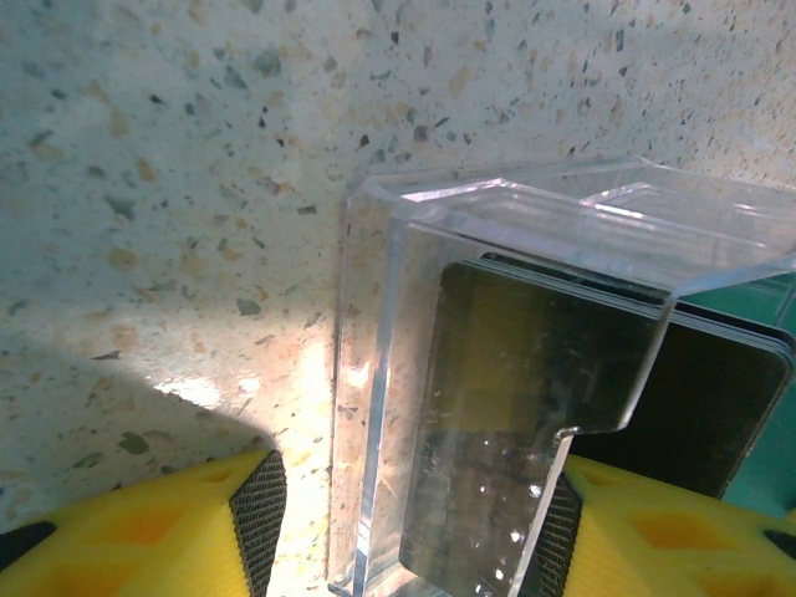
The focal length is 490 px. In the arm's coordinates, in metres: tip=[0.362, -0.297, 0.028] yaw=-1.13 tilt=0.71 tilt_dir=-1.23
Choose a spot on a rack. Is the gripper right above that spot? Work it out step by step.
Rack: pixel (498, 213)
Going straight down, the gripper lands at: (398, 469)
Offset right in the image: about 0.026 m
Offset up in the image: about 0.045 m
Image right, in the arm's axes = (cos(yaw), sin(yaw)) = (cos(-1.13), sin(-1.13)) = (0.427, -0.904)
Image up, in the arm's axes = (-sin(yaw), cos(yaw)) = (0.904, 0.427)
Move = offset right * image right + offset up * image up = 0.026 * (0.427, -0.904) + 0.045 * (0.904, 0.427) = (0.052, -0.004) m
Goal = tip + move = (0.362, -0.297) + (0.052, -0.004) = (0.414, -0.301) m
Distance to move = sqrt(0.052^2 + (-0.004)^2) = 0.052 m
Lined up (within 0.02 m)? 0.052 >= 0.02, so no
